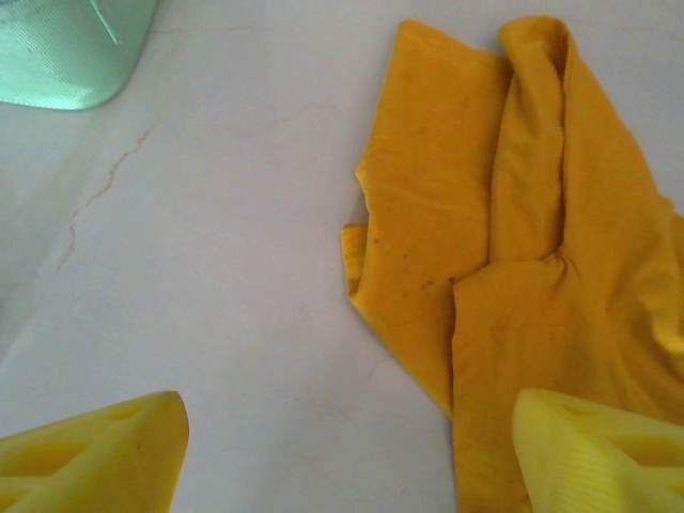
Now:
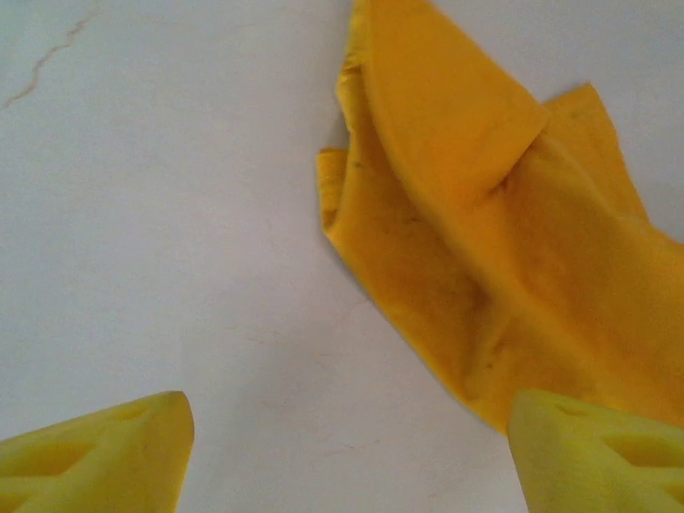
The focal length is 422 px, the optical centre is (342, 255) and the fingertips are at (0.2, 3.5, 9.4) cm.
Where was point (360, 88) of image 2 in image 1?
[377, 170]
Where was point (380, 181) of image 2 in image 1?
[397, 254]
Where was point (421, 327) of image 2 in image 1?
[441, 382]
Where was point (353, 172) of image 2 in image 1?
[372, 246]
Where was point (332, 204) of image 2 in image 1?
[356, 273]
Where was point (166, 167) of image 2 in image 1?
[211, 245]
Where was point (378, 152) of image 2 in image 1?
[394, 229]
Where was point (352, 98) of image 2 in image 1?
[370, 180]
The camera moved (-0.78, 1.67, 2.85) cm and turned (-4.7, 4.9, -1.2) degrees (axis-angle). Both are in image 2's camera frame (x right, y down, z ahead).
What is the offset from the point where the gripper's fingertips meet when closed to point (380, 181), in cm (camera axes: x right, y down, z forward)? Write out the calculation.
Match in image 1: (397, 254)
Lens distortion: small
Without the rotation = (397, 254) rotated by (4.7, -4.9, 1.2) degrees = (361, 220)
Parallax in y = 220 - 181 = 39 px
Pixels from centre = 220 - 255 = -35 px
Depth = (focal length * move down - pixels from centre * move ahead) / parallax = (422 * 1.67 - (-35) * 2.85) / 39 = (704.74 - (-99.75)) / 39 = 804.49 / 39 = 20.6 cm
Right of the camera = (x - centre x) * depth / focal length = (380 - 342) * 20.6 / 422 = 1.9 cm
Down from the camera = (y - centre y) * depth / focal length = (181 - 255) * 20.6 / 422 = -3.6 cm
From the fingertips = (right, down, depth) - fingertips = (1.9, -3.6, 20.6) - (0.2, 3.5, 9.4) = (1.7, -7.1, 11.2) cm
Between the fingers? no
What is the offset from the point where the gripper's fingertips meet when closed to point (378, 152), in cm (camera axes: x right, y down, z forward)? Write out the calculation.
Match in image 1: (394, 229)
Lens distortion: small
Without the rotation = (394, 229) rotated by (4.7, -4.9, 1.2) degrees = (359, 195)
Parallax in y = 195 - 152 = 43 px
Pixels from centre = 195 - 255 = -60 px
Depth = (focal length * move down - pixels from centre * move ahead) / parallax = (422 * 1.67 - (-60) * 2.85) / 43 = (704.74 - (-171)) / 43 = 875.74 / 43 = 20.4 cm
Right of the camera = (x - centre x) * depth / focal length = (378 - 342) * 20.4 / 422 = 1.7 cm
Down from the camera = (y - centre y) * depth / focal length = (152 - 255) * 20.4 / 422 = -5.0 cm
From the fingertips = (right, down, depth) - fingertips = (1.7, -5.0, 20.4) - (0.2, 3.5, 9.4) = (1.5, -8.5, 11.0) cm
Between the fingers? no
